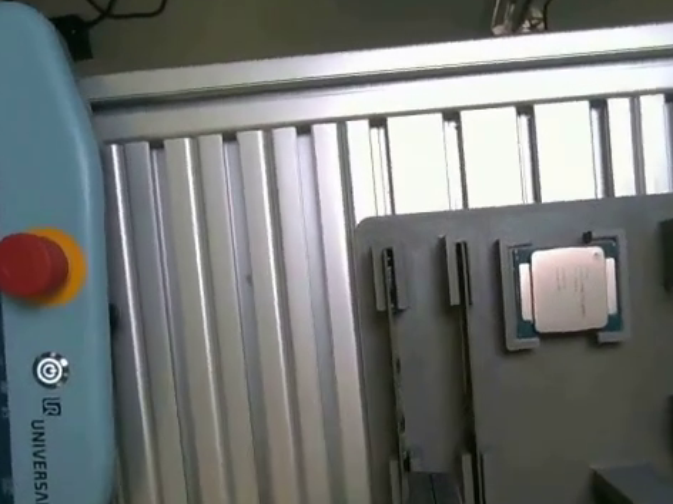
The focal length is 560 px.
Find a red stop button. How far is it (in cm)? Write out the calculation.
Pixel: (29, 265)
Edge pixels: (29, 234), (29, 298)
Apparent span = 298 - 234 = 64 px
Actual span ~ 2.8 cm
Depth = focal length * actual span / apparent span = 560 * 2.8 / 64 = 24.5 cm
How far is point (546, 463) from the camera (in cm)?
30.1
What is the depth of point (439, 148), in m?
0.301
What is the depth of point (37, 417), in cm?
26.9
